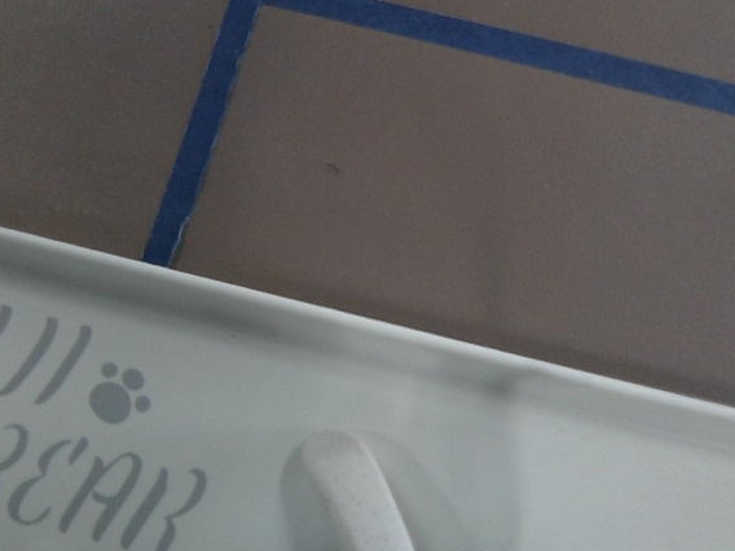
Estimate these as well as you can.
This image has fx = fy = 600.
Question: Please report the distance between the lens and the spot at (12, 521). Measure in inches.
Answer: That's 6.1 inches.

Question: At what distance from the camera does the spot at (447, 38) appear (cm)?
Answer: It's about 18.3 centimeters away.

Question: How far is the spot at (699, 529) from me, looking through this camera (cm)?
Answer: Approximately 15.5 centimeters.

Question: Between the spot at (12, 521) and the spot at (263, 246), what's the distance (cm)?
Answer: Looks like 9.7 centimeters.

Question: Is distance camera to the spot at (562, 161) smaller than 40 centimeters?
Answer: Yes

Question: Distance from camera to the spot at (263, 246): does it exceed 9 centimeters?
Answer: Yes

